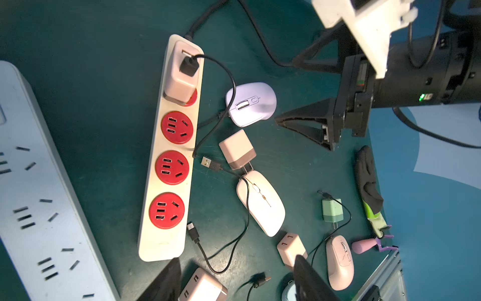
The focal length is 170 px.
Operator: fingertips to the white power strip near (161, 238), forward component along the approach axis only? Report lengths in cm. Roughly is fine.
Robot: 6 cm.
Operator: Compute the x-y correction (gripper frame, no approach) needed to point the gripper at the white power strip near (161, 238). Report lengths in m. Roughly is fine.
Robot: Left by 0.08 m, then down by 0.06 m.
